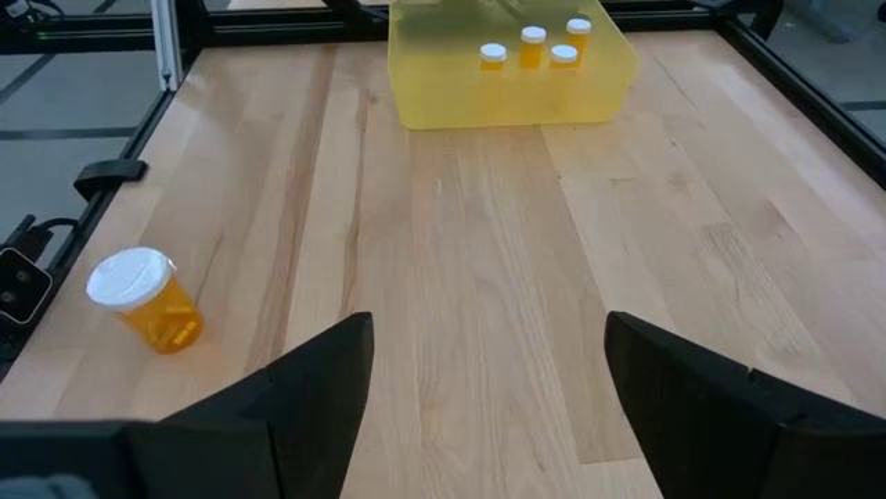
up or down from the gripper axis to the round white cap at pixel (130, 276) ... down
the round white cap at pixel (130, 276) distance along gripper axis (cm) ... 15.2
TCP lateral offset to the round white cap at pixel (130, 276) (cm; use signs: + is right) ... -20.4
